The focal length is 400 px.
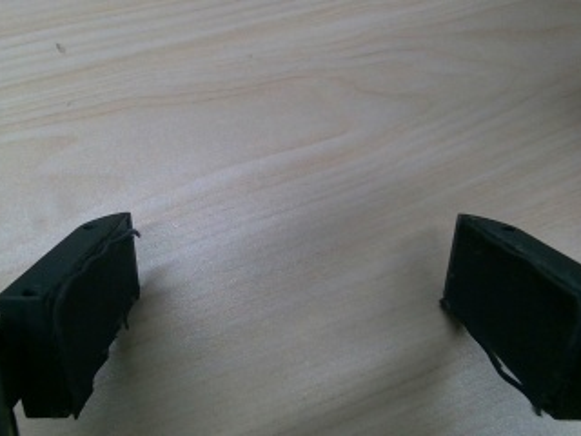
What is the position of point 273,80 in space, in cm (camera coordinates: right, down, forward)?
(-0.6, -4.9, 14.0)

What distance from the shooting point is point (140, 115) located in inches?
5.10

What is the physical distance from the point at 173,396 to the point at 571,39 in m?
0.188

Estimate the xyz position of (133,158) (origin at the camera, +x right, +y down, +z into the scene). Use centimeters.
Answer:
(-5.0, -1.9, 12.1)

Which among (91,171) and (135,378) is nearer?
(135,378)

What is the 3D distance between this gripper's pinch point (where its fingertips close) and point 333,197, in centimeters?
1.9

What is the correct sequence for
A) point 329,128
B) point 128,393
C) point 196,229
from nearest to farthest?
point 128,393, point 196,229, point 329,128

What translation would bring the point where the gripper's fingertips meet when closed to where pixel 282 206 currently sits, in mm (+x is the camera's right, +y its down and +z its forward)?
(-3, -11, 3)

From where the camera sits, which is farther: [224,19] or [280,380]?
[224,19]

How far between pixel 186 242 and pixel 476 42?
13.3cm

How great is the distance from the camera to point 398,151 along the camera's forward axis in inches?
5.07

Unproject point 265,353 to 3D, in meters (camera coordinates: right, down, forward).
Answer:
(-0.006, 0.033, 0.097)

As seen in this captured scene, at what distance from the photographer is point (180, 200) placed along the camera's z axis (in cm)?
11.5

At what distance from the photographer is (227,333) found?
9.8 cm

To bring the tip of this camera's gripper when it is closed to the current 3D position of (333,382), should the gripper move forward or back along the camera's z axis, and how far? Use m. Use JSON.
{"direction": "back", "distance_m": 0.019}

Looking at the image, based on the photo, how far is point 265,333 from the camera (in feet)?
0.325

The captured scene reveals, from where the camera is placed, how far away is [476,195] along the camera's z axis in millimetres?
123

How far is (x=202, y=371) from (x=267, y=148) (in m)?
0.069

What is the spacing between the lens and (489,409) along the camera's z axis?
9.5 cm

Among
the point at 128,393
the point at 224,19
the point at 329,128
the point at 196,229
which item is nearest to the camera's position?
the point at 128,393

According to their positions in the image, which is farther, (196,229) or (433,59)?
(433,59)

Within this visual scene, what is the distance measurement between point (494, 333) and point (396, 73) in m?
0.099

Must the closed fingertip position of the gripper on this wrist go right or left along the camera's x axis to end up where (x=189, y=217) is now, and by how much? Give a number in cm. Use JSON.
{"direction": "left", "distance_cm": 3.0}

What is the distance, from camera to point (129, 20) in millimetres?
152

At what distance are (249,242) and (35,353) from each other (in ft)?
0.201

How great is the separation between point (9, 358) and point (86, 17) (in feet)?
0.475

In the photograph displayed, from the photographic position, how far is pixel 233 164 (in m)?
0.122
